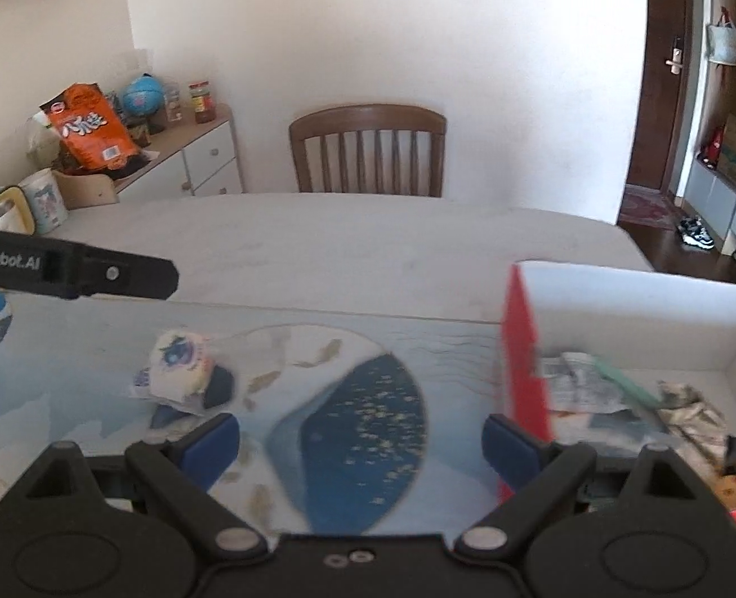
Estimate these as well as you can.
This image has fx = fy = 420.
Prompt: The red cardboard box near (523, 363) and the orange snack bag near (90, 126): which of them is farther from the lens?
Response: orange snack bag

Prompt: So how far is the blue-and-white desk mat near (361, 415) from the orange snack bag near (90, 126)? Give it in metres. Just the number.
Response: 0.853

Prompt: Estimate how far the mug near (43, 206) lies from the red cardboard box near (523, 363) in the physical scene. Give it in metres. Just the number.
Response: 0.935

Prompt: From this vantage point, how far off is the blue-and-white desk mat near (361, 415)? Give it in metres. Just the number.
Response: 0.340

Prompt: What's the z-distance of the spot at (113, 116) from the camera? Give it in metres. Just the number.
Response: 0.706

Prompt: What is the true 3D distance from the spot at (379, 22) to the spot at (113, 116)? Give it in metres. Just the number.
Response: 0.761

